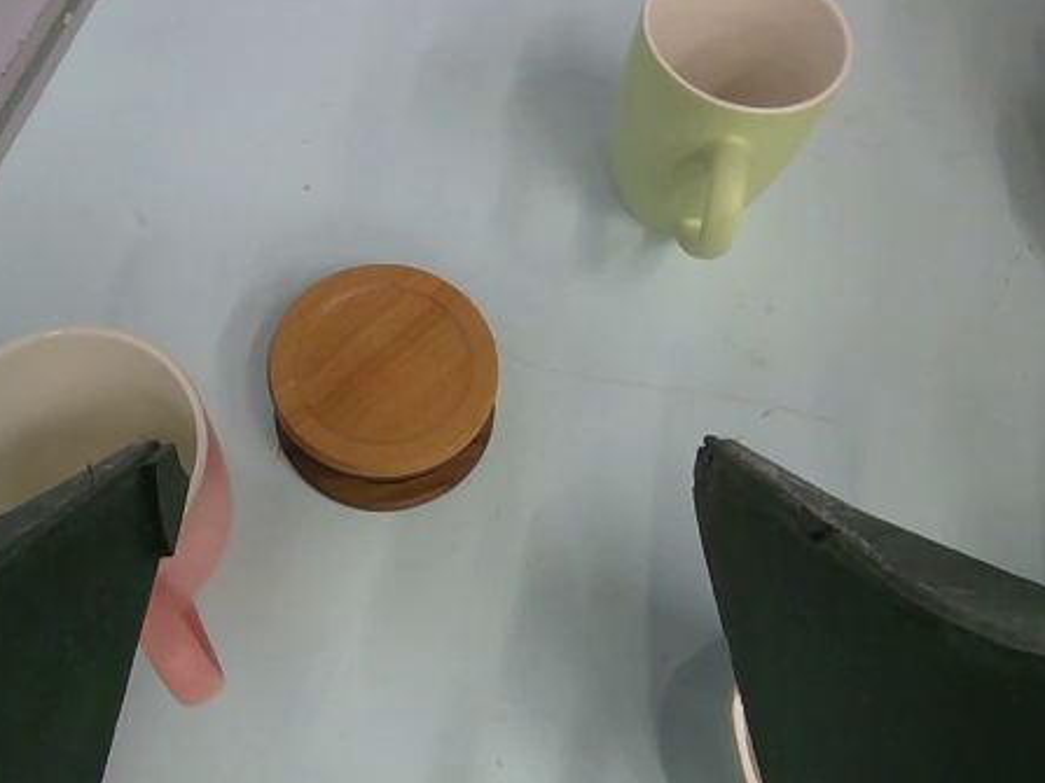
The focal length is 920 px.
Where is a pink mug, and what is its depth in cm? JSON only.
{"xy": [54, 400], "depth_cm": 29.4}
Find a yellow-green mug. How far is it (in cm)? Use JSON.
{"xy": [742, 54], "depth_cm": 38.7}
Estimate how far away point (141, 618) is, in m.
0.139
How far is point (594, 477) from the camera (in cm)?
37.3
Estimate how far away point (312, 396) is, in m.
0.351
